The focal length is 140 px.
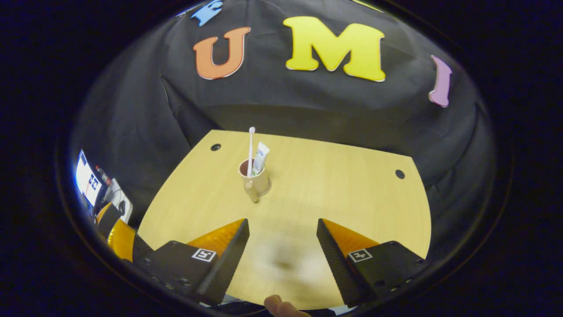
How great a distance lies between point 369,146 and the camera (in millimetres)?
577

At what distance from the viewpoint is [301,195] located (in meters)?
0.456

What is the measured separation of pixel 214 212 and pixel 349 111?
2.094ft

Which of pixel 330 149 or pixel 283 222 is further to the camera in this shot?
pixel 330 149

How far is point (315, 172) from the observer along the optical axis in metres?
0.529

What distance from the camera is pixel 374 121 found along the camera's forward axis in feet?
1.528

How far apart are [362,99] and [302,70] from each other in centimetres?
24.9

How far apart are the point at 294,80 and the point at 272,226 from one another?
1.876 ft

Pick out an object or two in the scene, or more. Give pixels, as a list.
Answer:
- cup (255, 179)

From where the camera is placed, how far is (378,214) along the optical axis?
380 mm

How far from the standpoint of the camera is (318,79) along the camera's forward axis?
0.420 m

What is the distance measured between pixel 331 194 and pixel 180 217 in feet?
1.798

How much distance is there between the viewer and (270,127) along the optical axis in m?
0.654

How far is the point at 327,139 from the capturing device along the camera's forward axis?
62.4 centimetres

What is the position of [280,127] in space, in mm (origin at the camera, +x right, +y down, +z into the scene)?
(-10, -185, 638)

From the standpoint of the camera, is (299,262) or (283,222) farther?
(283,222)

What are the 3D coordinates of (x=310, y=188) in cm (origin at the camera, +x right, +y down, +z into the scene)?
(9.7, 10.5, 47.6)

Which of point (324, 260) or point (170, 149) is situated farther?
point (170, 149)
